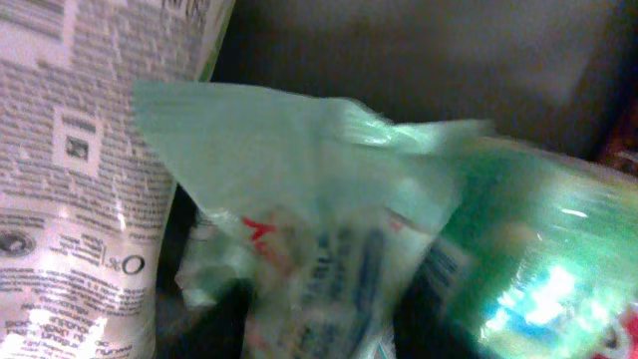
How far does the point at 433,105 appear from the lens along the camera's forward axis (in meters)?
0.104

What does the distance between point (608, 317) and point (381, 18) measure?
9.7cm

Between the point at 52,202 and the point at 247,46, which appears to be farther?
the point at 247,46

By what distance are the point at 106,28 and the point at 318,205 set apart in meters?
0.061

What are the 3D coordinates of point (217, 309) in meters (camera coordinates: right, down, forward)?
(-0.024, 0.030, 0.074)

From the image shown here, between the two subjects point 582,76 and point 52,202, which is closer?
point 52,202

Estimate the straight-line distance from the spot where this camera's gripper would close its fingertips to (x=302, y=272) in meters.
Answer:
0.021

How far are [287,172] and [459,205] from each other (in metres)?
0.045

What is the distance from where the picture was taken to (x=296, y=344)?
0.076 m

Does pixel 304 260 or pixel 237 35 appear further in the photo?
pixel 237 35

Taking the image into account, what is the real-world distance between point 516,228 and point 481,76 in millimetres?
51

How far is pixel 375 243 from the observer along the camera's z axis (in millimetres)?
77

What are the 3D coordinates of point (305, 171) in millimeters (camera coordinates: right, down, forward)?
(-4, -2, 80)

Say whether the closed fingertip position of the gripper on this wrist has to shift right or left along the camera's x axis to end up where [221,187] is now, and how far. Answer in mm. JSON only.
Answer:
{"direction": "left", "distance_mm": 23}

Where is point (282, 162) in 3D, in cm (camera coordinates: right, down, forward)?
(-0.9, -0.4, 8.0)

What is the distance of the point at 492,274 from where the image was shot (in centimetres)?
7.5

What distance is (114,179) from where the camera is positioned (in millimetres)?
74

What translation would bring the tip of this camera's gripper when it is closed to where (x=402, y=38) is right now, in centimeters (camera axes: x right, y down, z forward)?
(2.6, -7.7, 0.3)

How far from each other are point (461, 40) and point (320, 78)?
0.145 ft

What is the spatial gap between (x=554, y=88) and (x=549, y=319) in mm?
70

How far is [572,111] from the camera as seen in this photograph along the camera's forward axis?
0.102 m

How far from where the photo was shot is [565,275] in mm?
73

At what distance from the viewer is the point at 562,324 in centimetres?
7.5

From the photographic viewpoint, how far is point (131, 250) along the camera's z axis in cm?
8.0
